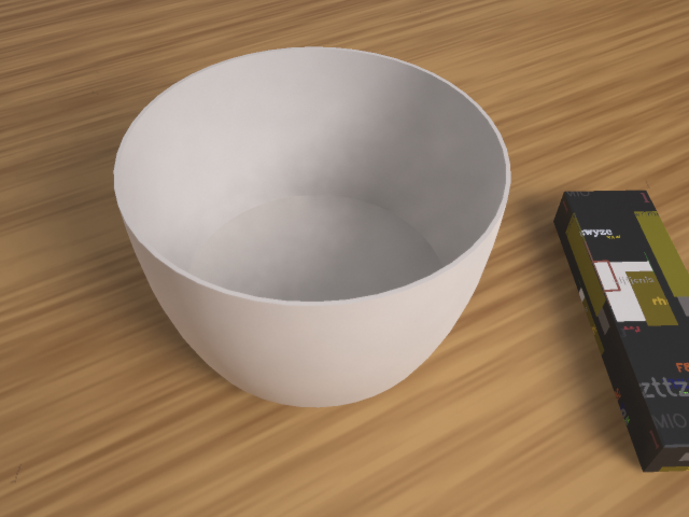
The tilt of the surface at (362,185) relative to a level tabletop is 73 degrees.
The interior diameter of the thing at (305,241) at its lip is 15.3 cm.
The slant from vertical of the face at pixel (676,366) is 90 degrees.
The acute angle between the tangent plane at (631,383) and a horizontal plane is 90 degrees.
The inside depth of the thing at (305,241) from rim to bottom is 8.4 cm.
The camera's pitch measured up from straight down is 42 degrees.
